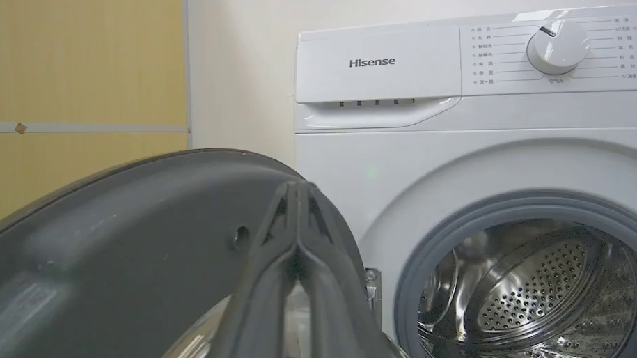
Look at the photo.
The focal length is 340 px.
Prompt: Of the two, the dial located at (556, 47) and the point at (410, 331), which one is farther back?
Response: the point at (410, 331)

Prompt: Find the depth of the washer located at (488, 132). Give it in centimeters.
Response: approximately 39.8 centimeters

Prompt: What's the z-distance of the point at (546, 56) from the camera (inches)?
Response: approximately 14.7 inches

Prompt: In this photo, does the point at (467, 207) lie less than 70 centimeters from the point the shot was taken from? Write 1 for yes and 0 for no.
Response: 1

